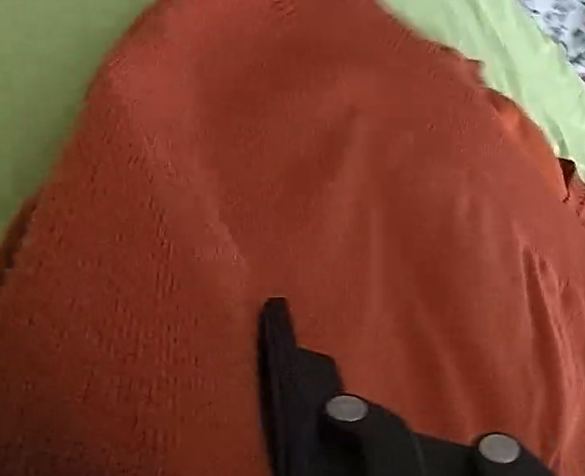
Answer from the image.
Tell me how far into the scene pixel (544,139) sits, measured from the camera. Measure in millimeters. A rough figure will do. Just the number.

319

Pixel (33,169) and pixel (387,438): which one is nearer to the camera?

pixel (387,438)

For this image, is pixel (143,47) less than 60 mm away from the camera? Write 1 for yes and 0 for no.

0

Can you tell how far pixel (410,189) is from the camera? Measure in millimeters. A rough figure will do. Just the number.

212

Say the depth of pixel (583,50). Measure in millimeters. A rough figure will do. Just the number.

431

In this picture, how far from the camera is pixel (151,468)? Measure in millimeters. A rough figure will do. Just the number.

68

